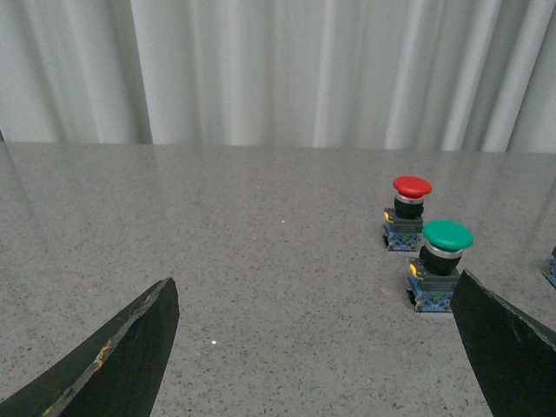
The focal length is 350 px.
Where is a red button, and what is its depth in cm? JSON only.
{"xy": [412, 187], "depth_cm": 34.7}
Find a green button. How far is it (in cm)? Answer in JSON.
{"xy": [446, 234], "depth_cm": 27.4}
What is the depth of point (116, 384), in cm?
6.9
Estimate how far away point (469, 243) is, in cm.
26.5
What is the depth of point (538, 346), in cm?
7.1
